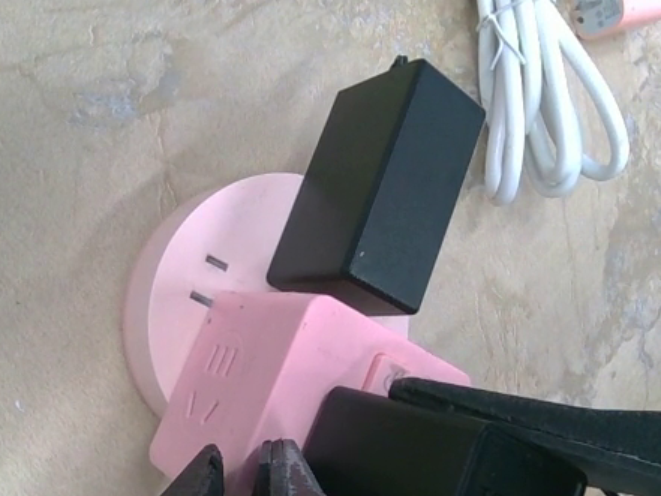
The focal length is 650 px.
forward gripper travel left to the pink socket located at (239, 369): 24 millimetres.
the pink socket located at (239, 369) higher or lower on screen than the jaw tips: Higher.
